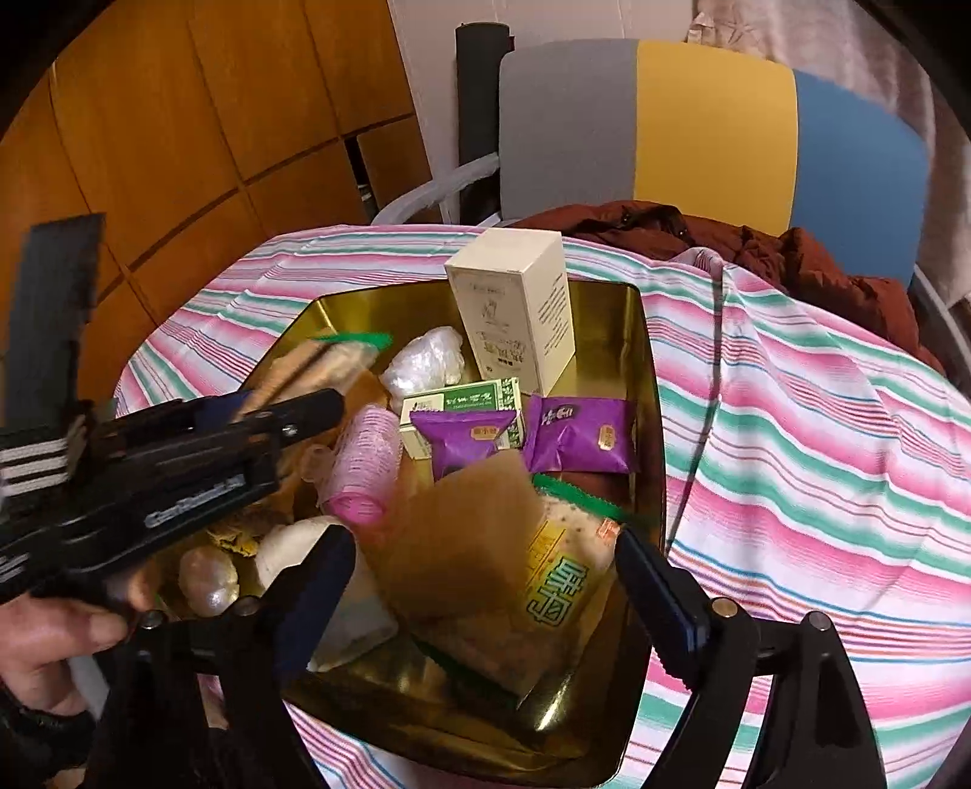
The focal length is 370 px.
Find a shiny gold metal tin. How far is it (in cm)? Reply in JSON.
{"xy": [568, 735], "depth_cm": 12.0}
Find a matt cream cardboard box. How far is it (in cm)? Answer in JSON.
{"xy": [510, 289], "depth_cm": 18.2}
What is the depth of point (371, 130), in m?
0.922
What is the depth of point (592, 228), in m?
0.534
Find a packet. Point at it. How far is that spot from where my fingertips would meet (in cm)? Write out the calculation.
Where the fingertips would meet: pixel (487, 528), depth ~ 12.9 cm
Packet: pixel (571, 434), depth ~ 18.7 cm
Ahead = object depth - fingertip depth = 18.7 - 12.9 = 5.8 cm
Right of the fingertips ~ 4.3 cm
Down from the fingertips ~ -3.2 cm
Total distance = sqrt(ahead**2 + right**2 + down**2) = sqrt(5.8**2 + 4.3**2 + (-3.2)**2) = 7.9 cm
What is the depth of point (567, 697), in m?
0.132
